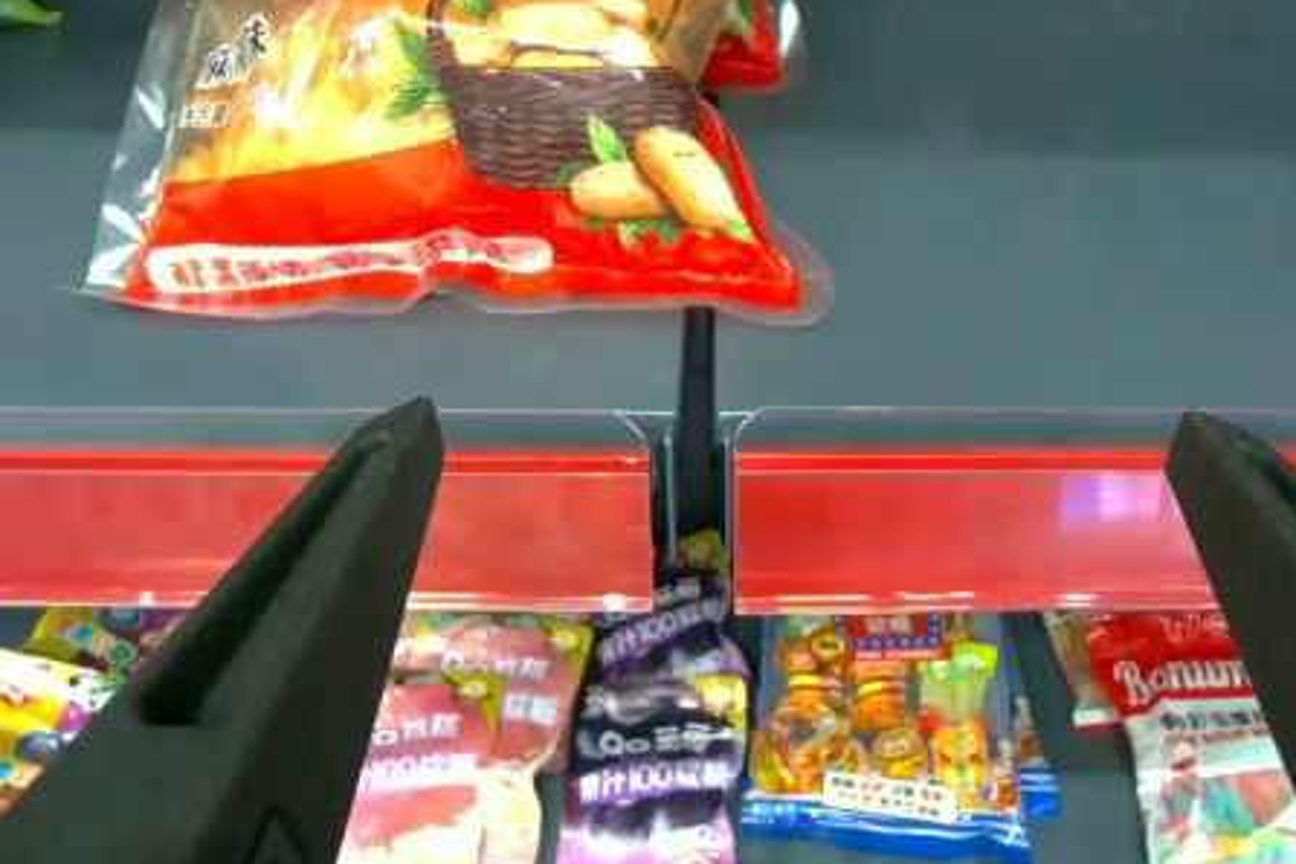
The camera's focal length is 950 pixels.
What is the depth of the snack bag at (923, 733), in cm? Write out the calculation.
True span: about 15.2 cm
Edge pixels: (761, 716), (1012, 743)
Apparent span = sqrt((1012 - 761)^2 + (743 - 716)^2) = 252 px
Depth = focal length * true span / apparent span = 950 * 15.2 / 252 = 57.3 cm
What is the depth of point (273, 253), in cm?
25.1
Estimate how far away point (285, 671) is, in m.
0.08
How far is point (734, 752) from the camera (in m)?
0.57
